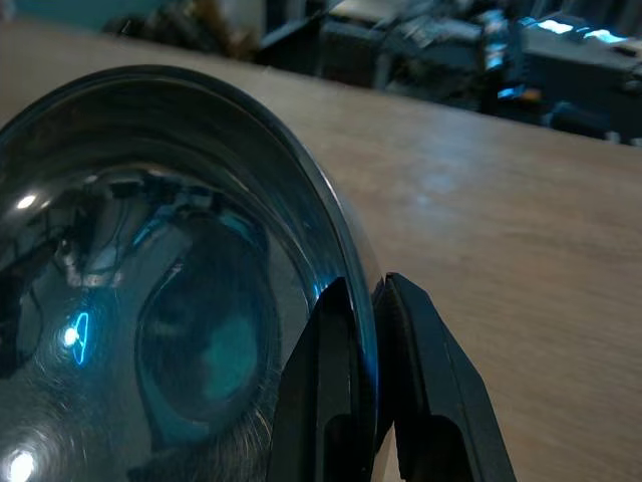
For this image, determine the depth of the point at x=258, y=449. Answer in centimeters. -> 11.6 cm.
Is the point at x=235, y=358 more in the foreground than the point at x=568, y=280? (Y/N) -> Y.
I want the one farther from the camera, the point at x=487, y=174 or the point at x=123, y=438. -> The point at x=487, y=174.
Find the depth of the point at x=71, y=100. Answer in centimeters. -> 12.3 cm.
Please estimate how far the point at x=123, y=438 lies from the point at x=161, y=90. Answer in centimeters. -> 10.8 cm.
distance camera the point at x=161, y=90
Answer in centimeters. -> 11.3 cm.
